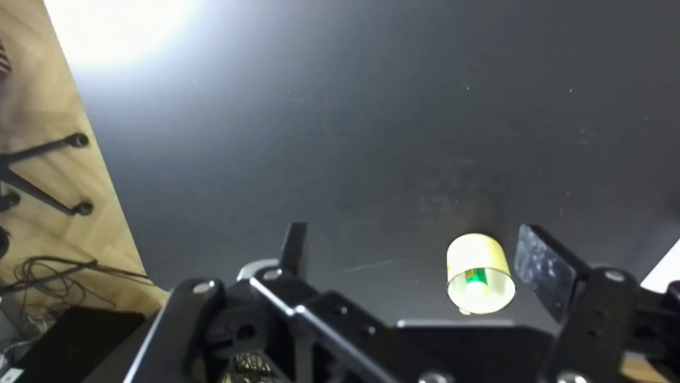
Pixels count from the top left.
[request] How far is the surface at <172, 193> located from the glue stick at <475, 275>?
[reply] 51.5 centimeters
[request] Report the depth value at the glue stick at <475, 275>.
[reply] 55.4 centimeters
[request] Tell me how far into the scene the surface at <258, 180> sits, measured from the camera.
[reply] 63.1 centimeters
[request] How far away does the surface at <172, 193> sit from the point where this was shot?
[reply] 68.0 centimeters
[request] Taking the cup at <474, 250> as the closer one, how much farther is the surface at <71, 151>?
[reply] 97.4 centimeters
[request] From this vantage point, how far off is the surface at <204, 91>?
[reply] 55.9 centimeters
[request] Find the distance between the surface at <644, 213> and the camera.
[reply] 55.1 centimeters
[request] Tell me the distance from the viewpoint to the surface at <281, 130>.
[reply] 57.3 centimeters
